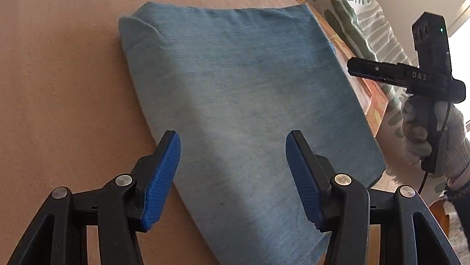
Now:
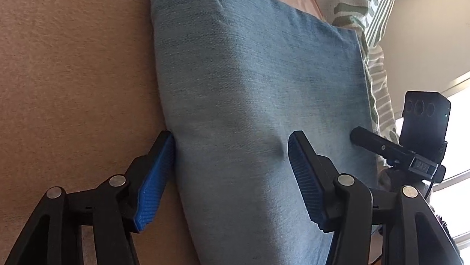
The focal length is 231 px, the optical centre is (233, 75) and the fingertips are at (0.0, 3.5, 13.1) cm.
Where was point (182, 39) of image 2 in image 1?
[143, 71]
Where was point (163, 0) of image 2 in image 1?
[127, 44]
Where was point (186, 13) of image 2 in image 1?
[141, 48]
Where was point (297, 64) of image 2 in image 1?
[241, 54]
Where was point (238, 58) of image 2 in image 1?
[177, 68]
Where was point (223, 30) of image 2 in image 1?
[165, 52]
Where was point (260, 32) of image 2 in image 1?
[198, 42]
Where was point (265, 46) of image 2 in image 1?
[204, 50]
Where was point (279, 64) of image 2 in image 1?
[220, 59]
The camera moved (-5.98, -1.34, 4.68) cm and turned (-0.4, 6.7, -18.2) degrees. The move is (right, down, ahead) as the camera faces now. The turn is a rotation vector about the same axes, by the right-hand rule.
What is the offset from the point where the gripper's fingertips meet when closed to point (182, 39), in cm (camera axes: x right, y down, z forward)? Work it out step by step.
Same point in image 1: (143, 71)
Lens distortion: too large to triangulate
Estimated depth ≈ 11.8 cm
Right of the camera = (x - centre x) * depth / focal length = (182 - 233) * 11.8 / 231 = -2.6 cm
Down from the camera = (y - centre y) * depth / focal length = (39 - 75) * 11.8 / 231 = -1.8 cm
Offset = (right, down, depth) - fingertips = (-2.6, -1.8, 11.8) - (0.0, 3.5, 13.1) = (-2.6, -5.3, -1.3) cm
Would closing now pinch that exact spot? no
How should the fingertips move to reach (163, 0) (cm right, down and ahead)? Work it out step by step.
Same point in image 1: (127, 44)
Lens distortion: too large to triangulate
Estimated depth ≈ 12.5 cm
Right of the camera ≈ -4.1 cm
Down from the camera ≈ -4.3 cm
Offset = (right, down, depth) - fingertips = (-4.1, -4.3, 12.5) - (0.0, 3.5, 13.1) = (-4.1, -7.8, -0.6) cm
Would closing now pinch that exact spot? no
